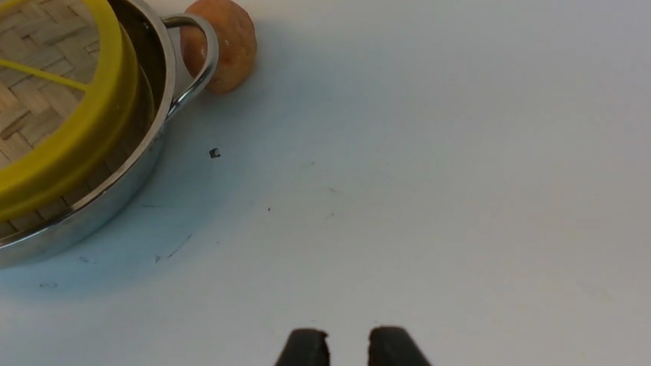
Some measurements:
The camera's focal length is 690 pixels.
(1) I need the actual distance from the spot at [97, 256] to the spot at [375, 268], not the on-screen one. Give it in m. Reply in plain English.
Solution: Straight-line distance, the spot at [97, 256] to the spot at [375, 268]: 0.202 m.
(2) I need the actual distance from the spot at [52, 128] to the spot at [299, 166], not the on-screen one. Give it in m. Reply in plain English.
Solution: Straight-line distance, the spot at [52, 128] to the spot at [299, 166]: 0.178 m.
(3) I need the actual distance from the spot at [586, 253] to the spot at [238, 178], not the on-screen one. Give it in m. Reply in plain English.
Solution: Straight-line distance, the spot at [586, 253] to the spot at [238, 178]: 0.257 m.
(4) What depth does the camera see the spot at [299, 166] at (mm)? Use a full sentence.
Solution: The z-distance from the camera to the spot at [299, 166] is 532 mm.
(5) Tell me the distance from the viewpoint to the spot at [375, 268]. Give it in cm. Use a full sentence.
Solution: The distance between the lens and the spot at [375, 268] is 47.6 cm.
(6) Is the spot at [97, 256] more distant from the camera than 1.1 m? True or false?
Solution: False.
